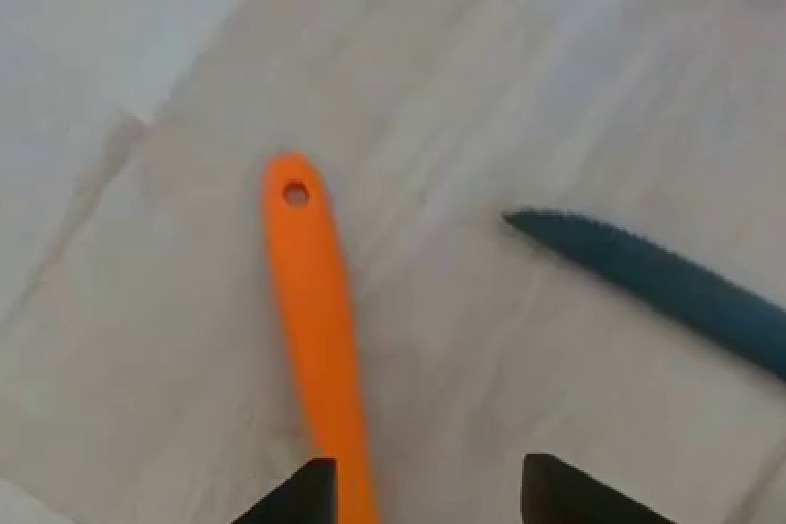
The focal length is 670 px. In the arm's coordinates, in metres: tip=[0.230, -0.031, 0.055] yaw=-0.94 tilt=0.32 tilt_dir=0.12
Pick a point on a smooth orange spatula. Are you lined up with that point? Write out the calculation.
Smooth orange spatula: at (324, 376)
Going straight down, the gripper lands at: (367, 422)
Error right in the image: about -0.010 m
Error up in the image: about 0.011 m
Image right, in the arm's axes = (cos(yaw), sin(yaw)) = (cos(-0.94), sin(-0.94)) = (0.590, -0.808)
Image up, in the arm's axes = (-sin(yaw), cos(yaw)) = (0.808, 0.590)
Move = error right * image right + error up * image up = -0.010 * (0.590, -0.808) + 0.011 * (0.808, 0.590) = (0.003, 0.015) m
Target = tip + move = (0.230, -0.031) + (0.003, 0.015) = (0.233, -0.016) m
Length of the move = sqrt(0.003^2 + 0.015^2) = 0.015 m
Lined up (within 0.02 m)? 0.015 < 0.02, so yes
